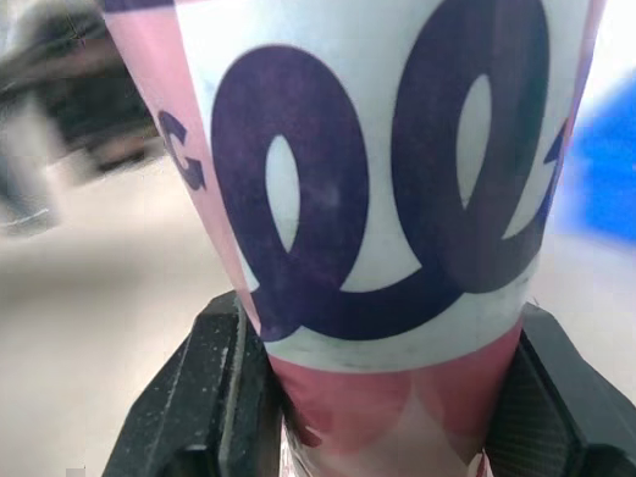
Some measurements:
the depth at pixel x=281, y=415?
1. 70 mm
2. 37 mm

1.

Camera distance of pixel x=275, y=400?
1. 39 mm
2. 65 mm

2.

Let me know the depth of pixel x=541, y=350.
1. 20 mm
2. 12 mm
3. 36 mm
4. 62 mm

4.

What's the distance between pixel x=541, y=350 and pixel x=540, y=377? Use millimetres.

4 mm

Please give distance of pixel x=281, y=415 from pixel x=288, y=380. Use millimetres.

12 mm

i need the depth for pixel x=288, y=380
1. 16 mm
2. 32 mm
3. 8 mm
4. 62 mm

4.

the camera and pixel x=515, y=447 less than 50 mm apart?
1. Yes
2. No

2.

